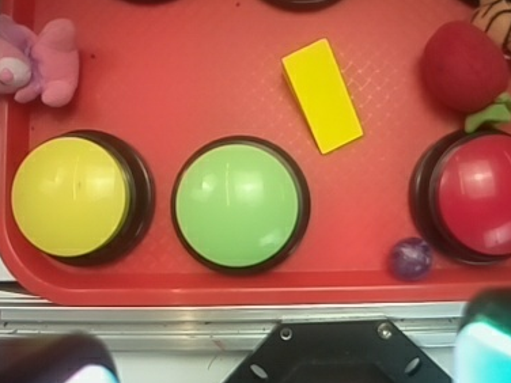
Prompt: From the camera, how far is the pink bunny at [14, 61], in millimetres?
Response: 252mm

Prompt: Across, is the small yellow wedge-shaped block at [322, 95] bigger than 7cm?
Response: no

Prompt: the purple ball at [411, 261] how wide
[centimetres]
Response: 2.6cm

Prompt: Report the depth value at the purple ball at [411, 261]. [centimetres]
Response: 27.0cm

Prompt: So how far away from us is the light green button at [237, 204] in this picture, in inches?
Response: 10.0in

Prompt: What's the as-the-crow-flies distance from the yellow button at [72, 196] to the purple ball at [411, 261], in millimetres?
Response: 203mm

